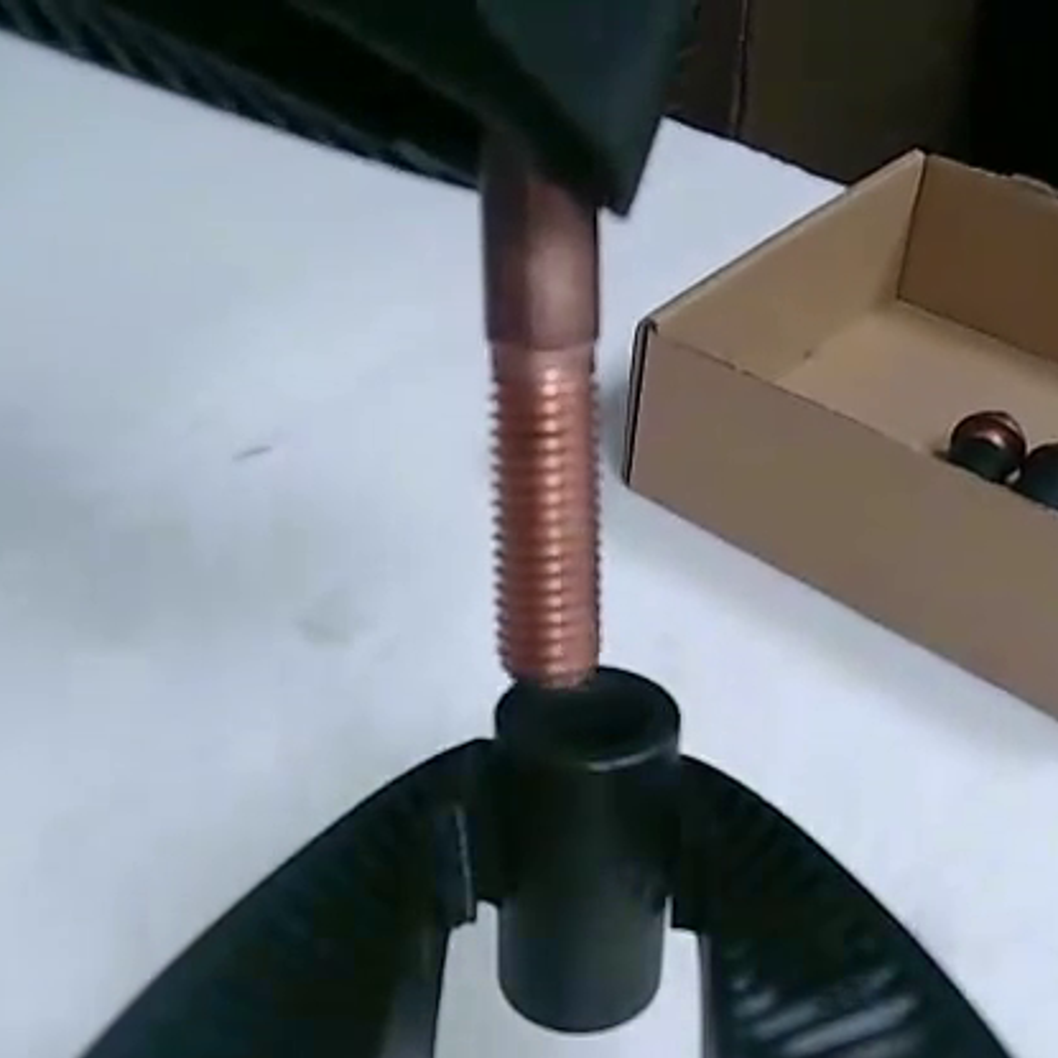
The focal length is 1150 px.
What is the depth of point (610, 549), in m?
0.306
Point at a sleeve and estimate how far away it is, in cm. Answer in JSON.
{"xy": [587, 817], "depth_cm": 12.3}
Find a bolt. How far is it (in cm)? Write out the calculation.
Position in the image: (546, 508)
Opposite edges: (540, 166), (540, 684)
Apparent size = 684 − 166 = 518 px
Physical size ≈ 4.8 cm
Depth = focal length × physical size ÷ apparent size = 1150 × 4.8 ÷ 518 = 10.7 cm
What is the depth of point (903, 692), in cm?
27.6
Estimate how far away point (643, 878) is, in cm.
12.9
